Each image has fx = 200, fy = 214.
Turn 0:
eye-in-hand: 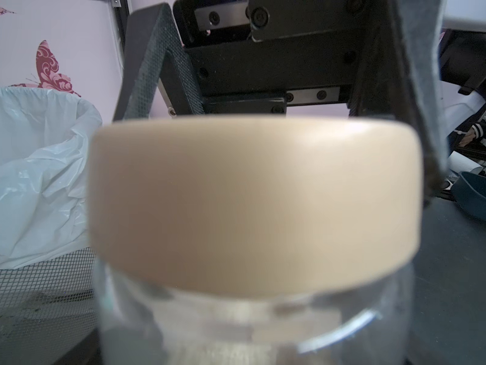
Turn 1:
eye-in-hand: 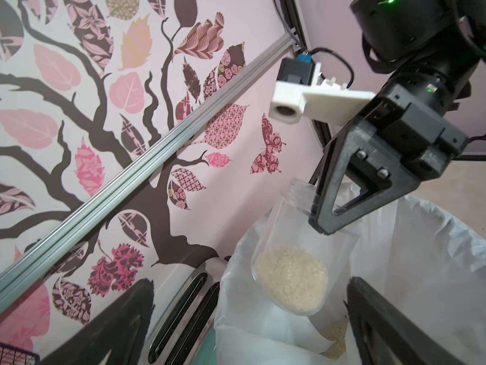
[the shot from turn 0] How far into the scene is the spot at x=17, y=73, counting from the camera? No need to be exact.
Roughly 48 centimetres from the viewpoint.

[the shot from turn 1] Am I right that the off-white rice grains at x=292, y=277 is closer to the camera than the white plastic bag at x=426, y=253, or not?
yes

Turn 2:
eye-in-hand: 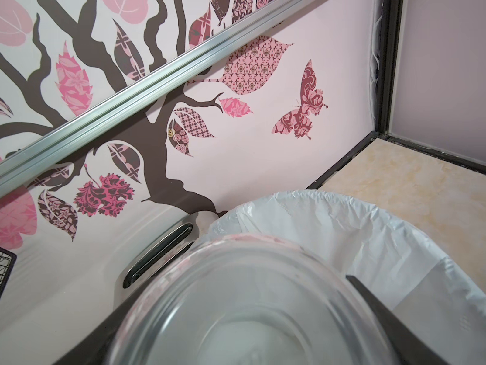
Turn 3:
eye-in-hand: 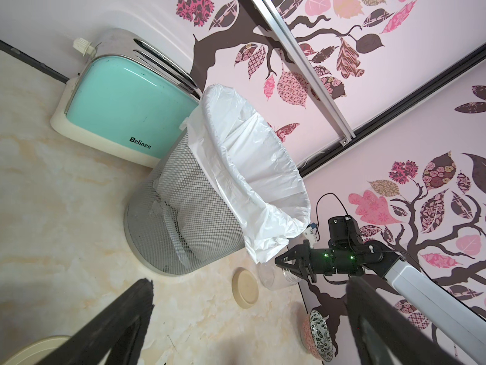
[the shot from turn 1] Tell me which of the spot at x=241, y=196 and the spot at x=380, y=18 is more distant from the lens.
The spot at x=241, y=196 is the farther one.

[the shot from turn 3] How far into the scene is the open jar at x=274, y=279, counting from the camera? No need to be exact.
About 61 centimetres.

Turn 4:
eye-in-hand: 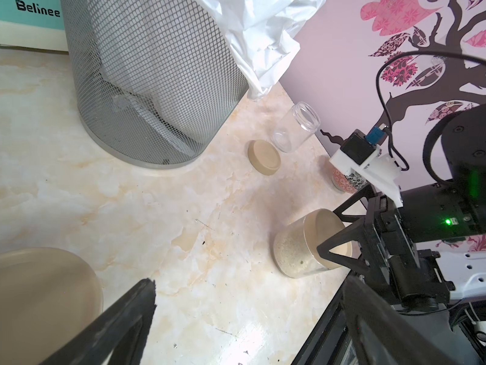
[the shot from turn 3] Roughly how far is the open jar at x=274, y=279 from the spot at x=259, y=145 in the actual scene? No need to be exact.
It's about 38 centimetres.

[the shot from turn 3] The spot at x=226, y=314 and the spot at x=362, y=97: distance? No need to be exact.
Approximately 79 centimetres.

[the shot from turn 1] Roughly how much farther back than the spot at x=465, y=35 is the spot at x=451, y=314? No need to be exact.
5 centimetres, approximately.

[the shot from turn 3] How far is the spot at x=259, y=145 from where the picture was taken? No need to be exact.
I'd estimate 46 centimetres.

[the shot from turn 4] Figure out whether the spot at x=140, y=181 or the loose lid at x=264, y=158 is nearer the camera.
Should be the spot at x=140, y=181.

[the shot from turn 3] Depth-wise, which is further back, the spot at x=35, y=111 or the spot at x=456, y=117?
It's the spot at x=456, y=117.

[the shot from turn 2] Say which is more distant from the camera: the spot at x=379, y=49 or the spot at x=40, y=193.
The spot at x=379, y=49 is deeper.

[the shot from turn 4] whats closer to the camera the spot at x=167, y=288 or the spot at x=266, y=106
Looks like the spot at x=167, y=288.

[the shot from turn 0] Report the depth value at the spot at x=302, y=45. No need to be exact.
Depth: 9 centimetres.

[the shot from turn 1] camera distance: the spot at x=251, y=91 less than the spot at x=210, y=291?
no

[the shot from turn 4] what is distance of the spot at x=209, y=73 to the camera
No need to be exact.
Estimated at 22 centimetres.

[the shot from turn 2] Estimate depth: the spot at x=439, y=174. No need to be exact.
48 centimetres.

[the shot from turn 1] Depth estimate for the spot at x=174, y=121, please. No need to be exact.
Roughly 42 centimetres from the viewpoint.

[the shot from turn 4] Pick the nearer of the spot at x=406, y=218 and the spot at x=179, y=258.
I'd say the spot at x=406, y=218.

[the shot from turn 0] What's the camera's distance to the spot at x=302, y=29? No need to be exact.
9 centimetres.

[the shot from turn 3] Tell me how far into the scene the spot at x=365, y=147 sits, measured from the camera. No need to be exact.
The depth is 83 centimetres.

